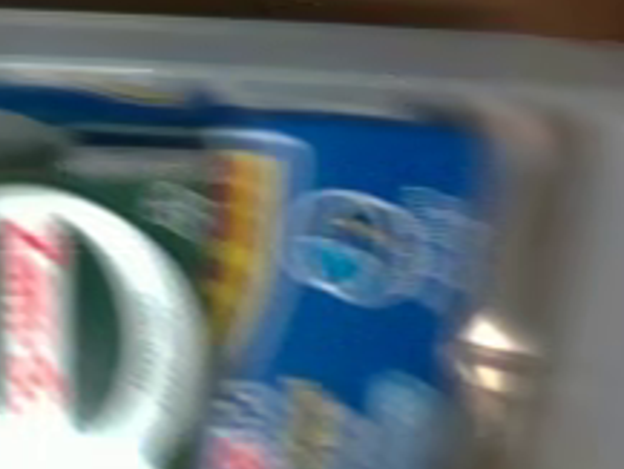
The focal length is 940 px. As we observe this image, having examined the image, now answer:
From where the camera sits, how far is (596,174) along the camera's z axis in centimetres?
22.0

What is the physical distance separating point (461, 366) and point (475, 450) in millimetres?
53

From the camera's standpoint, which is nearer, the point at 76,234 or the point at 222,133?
the point at 76,234

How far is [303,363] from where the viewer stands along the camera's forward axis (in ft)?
0.627

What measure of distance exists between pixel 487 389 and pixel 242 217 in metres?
0.088

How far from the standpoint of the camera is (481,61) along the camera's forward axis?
0.207 m

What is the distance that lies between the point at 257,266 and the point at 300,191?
0.055 ft

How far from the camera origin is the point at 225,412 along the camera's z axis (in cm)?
19.3

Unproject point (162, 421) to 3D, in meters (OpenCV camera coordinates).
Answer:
(-0.027, 0.034, 0.165)

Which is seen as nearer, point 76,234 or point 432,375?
point 76,234

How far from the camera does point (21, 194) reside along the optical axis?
15.0 cm

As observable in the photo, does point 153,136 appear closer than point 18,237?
No

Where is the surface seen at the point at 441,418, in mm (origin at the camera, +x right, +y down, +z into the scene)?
(26, 38, 200)

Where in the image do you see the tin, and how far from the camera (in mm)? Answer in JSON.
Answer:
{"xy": [24, 340], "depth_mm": 157}

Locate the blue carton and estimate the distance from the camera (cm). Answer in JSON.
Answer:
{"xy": [352, 369], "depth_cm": 19.3}

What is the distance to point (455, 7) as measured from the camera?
0.204 m

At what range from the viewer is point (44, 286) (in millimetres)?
154

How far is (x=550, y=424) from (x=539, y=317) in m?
0.030

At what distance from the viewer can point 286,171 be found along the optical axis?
17.8 centimetres
